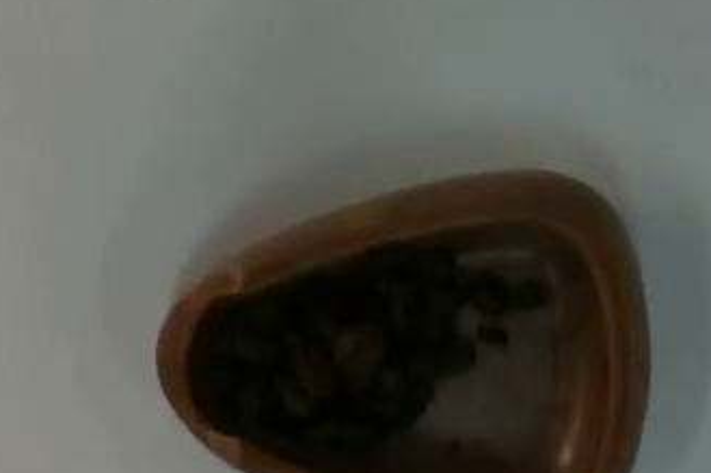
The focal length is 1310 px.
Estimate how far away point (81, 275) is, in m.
0.276
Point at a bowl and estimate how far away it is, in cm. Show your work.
Position in the image: (513, 465)
Endpoints: (158, 367), (647, 367)
Size in pixels = 647 - 158 = 489 px
Real size ≈ 9.5 cm
Depth = focal length * real size / size in pixels = 1310 * 9.5 / 489 = 25.4 cm
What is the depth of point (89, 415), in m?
0.277
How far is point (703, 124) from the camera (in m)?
0.270
